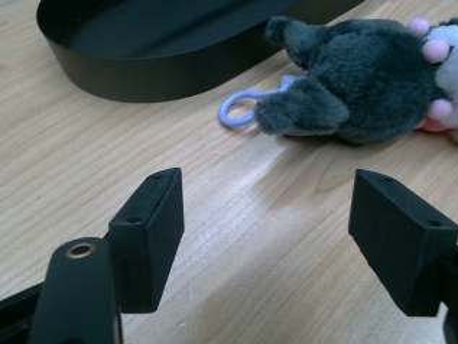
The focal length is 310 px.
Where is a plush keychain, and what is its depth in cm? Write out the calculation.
Pixel: (393, 81)
Edge pixels: (378, 20), (378, 140)
Apparent span = 140 − 20 = 120 px
Physical span ≈ 5.8 cm
Distance from the camera = focal length × physical span ÷ apparent span = 310 × 5.8 ÷ 120 = 15.0 cm
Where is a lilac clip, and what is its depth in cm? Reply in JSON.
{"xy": [242, 120], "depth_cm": 17.3}
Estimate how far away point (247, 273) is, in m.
0.13
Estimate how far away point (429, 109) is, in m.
0.15
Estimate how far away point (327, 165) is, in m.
0.16
